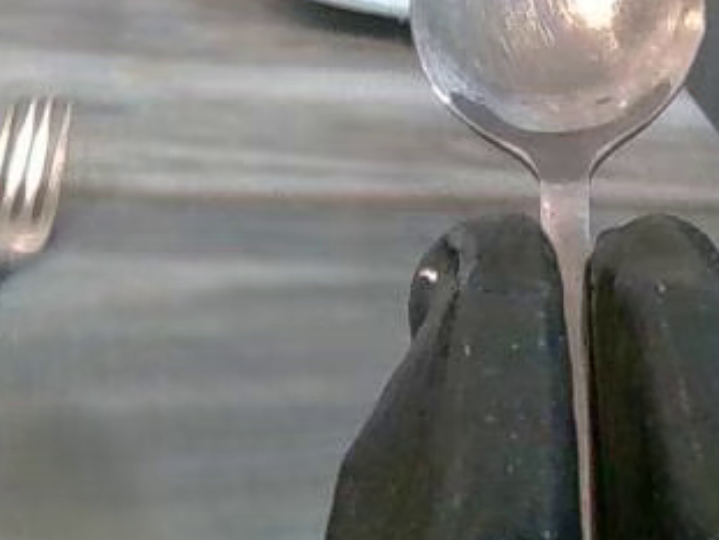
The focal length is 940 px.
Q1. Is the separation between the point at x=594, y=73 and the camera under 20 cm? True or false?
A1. True.

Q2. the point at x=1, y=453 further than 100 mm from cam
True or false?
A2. True.

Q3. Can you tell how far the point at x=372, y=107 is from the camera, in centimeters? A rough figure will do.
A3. Roughly 42 cm.

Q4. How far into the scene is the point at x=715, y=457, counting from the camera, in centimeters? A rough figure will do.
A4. Roughly 6 cm.

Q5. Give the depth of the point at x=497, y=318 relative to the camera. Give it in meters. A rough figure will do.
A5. Roughly 0.07 m.

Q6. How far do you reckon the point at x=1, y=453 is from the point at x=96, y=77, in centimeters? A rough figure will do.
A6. Roughly 23 cm.

